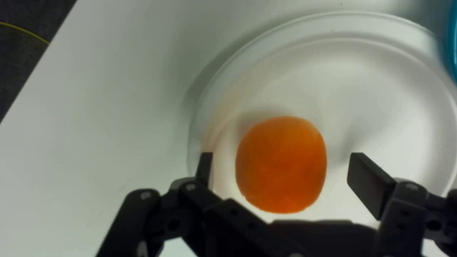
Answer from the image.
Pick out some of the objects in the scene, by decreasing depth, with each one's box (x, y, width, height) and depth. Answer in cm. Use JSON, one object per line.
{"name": "white plate", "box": [188, 12, 269, 214], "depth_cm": 15.4}
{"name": "orange fruit", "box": [235, 116, 92, 97], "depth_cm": 13.5}

